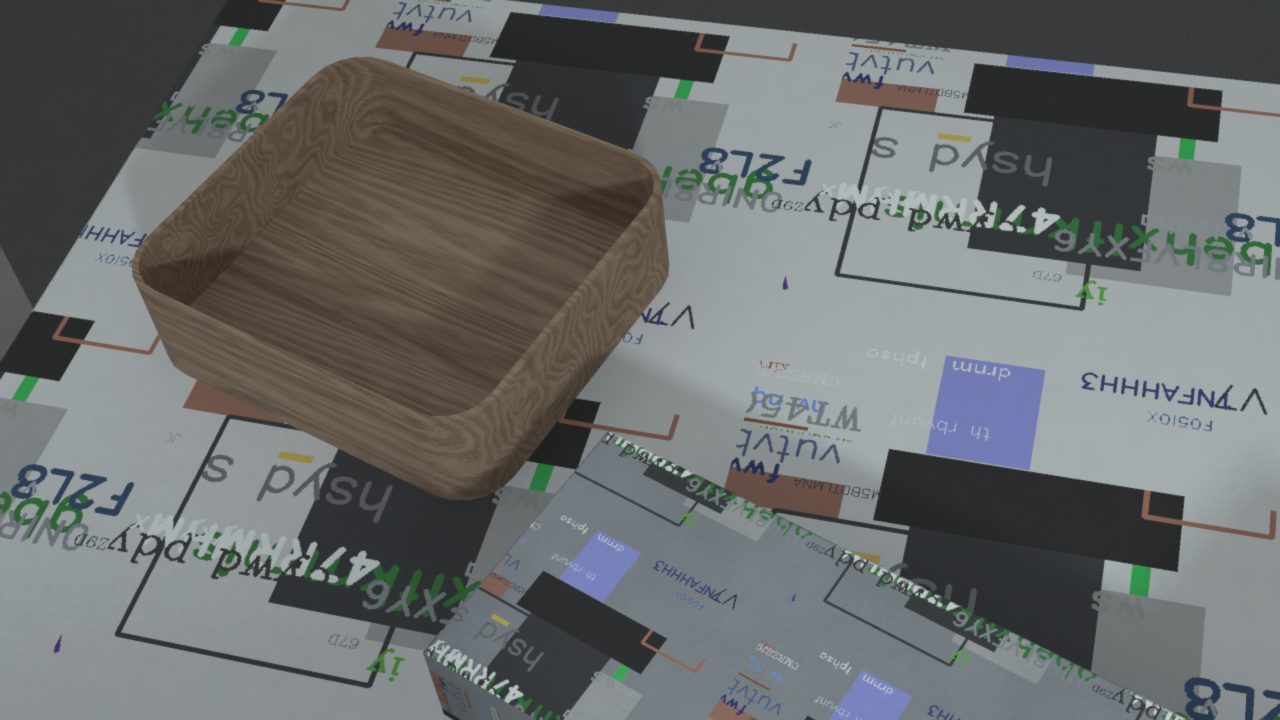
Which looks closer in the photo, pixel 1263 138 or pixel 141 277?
pixel 141 277

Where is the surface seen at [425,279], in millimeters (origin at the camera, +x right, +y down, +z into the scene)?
(-68, -26, 566)

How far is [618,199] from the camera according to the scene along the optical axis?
22.22 inches

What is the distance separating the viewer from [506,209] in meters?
0.583

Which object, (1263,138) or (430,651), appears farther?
(1263,138)

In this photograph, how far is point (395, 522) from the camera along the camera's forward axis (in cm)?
51.0

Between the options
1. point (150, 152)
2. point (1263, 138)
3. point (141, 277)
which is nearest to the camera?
point (141, 277)

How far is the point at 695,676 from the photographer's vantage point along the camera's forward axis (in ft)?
1.419

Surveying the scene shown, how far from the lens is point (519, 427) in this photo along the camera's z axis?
0.508 meters

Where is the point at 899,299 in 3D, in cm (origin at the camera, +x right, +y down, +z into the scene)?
(8.0, -1.9, 54.8)

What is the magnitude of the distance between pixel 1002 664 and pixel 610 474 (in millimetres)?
113

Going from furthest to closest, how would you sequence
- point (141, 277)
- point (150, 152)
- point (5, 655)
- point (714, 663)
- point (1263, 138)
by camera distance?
point (150, 152)
point (1263, 138)
point (141, 277)
point (5, 655)
point (714, 663)

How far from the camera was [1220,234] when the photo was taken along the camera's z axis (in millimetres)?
554

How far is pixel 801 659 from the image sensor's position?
433 millimetres

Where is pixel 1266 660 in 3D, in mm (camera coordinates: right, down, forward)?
(161, 77, 460)

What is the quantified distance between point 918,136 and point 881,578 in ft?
0.651

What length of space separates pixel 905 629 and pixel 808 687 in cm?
2.9

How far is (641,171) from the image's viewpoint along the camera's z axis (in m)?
0.547

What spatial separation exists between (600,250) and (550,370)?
0.225 feet

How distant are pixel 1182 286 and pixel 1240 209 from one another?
0.128ft

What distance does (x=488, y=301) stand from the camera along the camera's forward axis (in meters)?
0.558

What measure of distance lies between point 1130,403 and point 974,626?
0.113 meters

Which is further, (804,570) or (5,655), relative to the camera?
(5,655)
